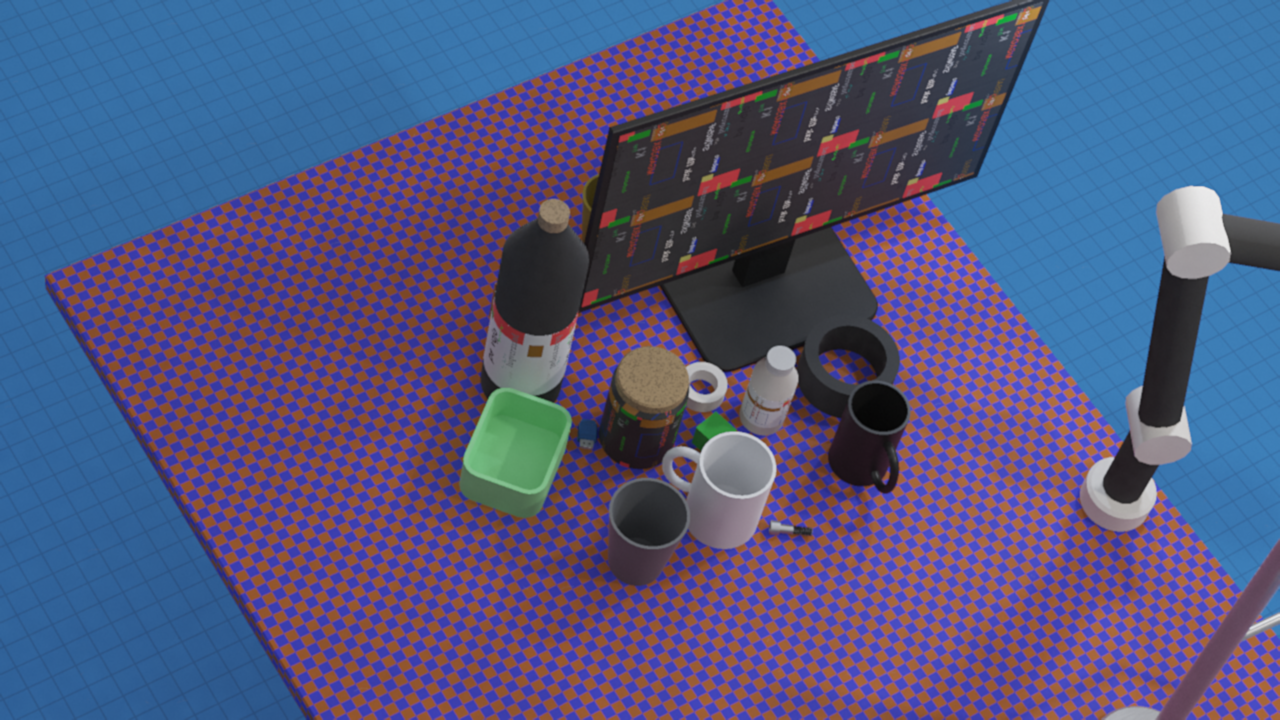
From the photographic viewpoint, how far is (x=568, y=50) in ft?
13.58

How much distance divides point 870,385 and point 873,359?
134 millimetres

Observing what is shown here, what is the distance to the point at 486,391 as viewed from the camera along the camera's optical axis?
9.592ft

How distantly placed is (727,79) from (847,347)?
39.1 centimetres

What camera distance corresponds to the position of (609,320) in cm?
300.9

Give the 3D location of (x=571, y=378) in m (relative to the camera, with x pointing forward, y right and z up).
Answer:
(2.960, -0.074, -0.020)

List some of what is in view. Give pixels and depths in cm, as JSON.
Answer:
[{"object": "bolt", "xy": [788, 529], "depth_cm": 288.1}, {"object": "bottle", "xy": [535, 306], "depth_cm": 275.3}]

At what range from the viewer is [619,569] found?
2.81 m

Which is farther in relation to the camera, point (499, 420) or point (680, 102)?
point (680, 102)

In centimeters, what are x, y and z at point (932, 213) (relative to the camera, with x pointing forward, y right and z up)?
(315.5, 33.7, 16.9)

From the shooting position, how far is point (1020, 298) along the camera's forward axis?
4005 mm

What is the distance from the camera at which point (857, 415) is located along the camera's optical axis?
293.5 cm

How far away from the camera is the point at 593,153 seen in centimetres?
313.2

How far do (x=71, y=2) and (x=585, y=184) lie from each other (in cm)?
135.1

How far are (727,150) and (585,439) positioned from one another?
36.2 centimetres

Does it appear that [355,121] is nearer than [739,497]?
No

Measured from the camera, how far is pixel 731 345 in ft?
9.85
